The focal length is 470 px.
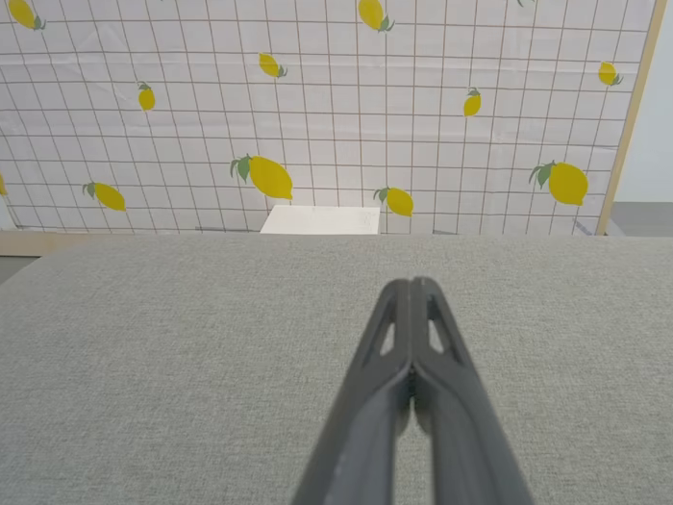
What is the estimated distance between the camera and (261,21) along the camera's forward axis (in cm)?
80.1

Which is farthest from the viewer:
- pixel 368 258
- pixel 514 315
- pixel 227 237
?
pixel 227 237

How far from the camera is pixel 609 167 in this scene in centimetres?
85.2

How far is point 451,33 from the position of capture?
0.771m

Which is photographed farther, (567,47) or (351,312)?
(567,47)

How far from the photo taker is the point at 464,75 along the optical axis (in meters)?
0.804

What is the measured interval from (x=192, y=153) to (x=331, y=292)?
2.250 feet

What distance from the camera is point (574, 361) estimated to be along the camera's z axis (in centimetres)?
27.9

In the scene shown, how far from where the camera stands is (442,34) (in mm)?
775

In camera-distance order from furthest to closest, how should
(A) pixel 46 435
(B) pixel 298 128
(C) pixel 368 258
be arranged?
1. (B) pixel 298 128
2. (C) pixel 368 258
3. (A) pixel 46 435

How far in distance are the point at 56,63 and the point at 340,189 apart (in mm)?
548

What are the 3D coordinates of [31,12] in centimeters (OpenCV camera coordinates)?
(-51.3, -40.4, 83.8)

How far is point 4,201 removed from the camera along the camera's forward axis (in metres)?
1.059

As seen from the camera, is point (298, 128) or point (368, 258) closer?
point (368, 258)

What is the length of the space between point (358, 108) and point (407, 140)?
108mm

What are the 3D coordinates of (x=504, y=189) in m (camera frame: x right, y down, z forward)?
(0.332, -0.127, 0.905)

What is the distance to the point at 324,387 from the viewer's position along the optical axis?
0.920 feet

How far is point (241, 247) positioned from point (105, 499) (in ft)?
0.796

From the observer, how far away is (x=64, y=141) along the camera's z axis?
96.5 cm

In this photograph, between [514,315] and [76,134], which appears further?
[76,134]

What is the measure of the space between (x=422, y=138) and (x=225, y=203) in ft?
1.392

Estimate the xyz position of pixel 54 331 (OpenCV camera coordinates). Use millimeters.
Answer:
(-202, 57, 358)

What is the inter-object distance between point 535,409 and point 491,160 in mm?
704
